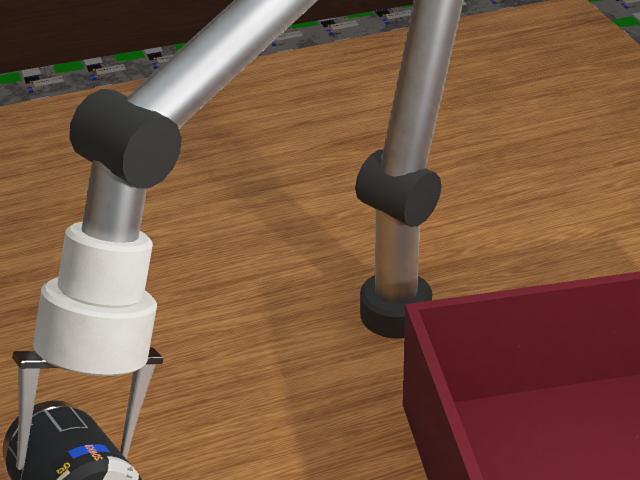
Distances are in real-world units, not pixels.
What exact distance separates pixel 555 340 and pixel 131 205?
42.4cm

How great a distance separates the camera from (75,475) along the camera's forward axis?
85.9cm

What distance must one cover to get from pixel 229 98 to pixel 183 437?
575mm

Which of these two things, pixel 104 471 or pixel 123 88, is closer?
pixel 104 471

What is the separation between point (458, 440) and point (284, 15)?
337 millimetres

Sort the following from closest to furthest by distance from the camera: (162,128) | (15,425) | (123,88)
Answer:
(162,128) < (15,425) < (123,88)

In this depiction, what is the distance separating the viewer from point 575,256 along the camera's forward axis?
1.269m

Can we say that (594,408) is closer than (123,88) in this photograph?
Yes

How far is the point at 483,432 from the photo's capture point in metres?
1.073

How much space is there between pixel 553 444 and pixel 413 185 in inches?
10.05

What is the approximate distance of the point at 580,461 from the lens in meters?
1.044

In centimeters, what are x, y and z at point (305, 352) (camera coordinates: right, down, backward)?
(-1.4, 10.7, -116.3)

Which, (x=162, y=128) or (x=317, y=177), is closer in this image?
(x=162, y=128)

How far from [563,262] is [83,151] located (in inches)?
23.29

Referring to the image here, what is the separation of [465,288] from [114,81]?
6.864 feet

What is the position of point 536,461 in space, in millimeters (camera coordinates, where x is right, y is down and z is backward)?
(185, 189, -1045)

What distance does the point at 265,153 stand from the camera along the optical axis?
1435mm

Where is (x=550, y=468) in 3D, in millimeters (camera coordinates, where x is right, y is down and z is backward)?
(196, 194, -1038)

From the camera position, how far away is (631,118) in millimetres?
1477

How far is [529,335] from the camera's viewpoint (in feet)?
3.507

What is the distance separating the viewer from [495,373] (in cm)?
109.0

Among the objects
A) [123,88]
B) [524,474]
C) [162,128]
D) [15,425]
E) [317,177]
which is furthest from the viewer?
[123,88]

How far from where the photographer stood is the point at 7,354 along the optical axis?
1171 mm
